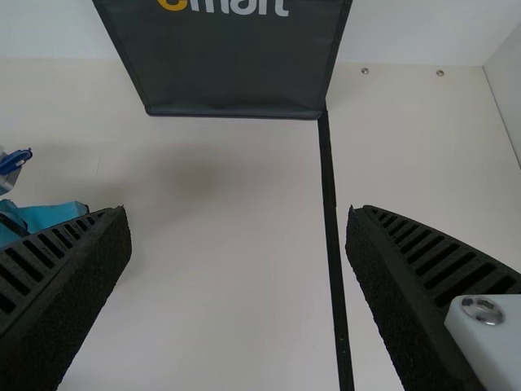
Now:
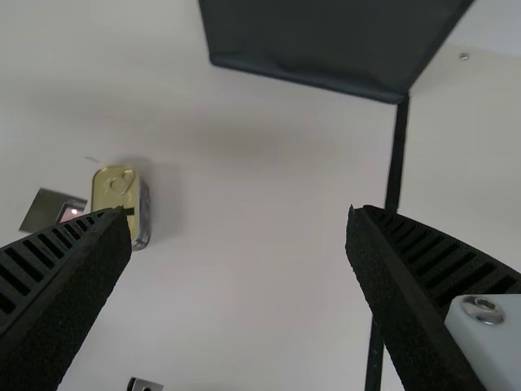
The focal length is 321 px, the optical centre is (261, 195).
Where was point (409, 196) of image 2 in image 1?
[343, 195]
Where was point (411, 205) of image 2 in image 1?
[346, 202]
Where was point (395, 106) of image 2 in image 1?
[315, 121]
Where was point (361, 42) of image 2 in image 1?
[271, 74]
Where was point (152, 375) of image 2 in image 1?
out of view
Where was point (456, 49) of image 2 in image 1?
[356, 65]
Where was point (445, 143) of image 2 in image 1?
[364, 144]
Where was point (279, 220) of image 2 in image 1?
[232, 239]
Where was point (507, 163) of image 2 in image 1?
[418, 150]
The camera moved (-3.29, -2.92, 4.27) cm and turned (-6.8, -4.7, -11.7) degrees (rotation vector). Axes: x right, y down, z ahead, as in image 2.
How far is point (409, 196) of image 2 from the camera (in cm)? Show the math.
In image 1: (343, 195)
Lens distortion: small
Corrected for the turn = (343, 195) rotated by (6.8, 4.7, 11.7) degrees = (374, 176)
Parallax in x = 374 − 409 = -35 px
Pixels from centre = 374 − 261 = 113 px
Depth = (focal length × move right − pixels from centre × move ahead) / parallax = (321 × (-3.29) − 113 × 4.27) / (-35) = (-1056.09 − 482.51) / (-35) = -1538.6 / (-35) = 44.0 cm
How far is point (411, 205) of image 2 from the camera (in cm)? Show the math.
In image 1: (346, 202)
Lens distortion: small
Corrected for the turn = (346, 202) rotated by (6.8, 4.7, 11.7) degrees = (375, 184)
Parallax in x = 375 − 411 = -36 px
Pixels from centre = 375 − 261 = 114 px
Depth = (focal length × move right − pixels from centre × move ahead) / parallax = (321 × (-3.29) − 114 × 4.27) / (-36) = (-1056.09 − 486.78) / (-36) = -1542.87 / (-36) = 42.9 cm
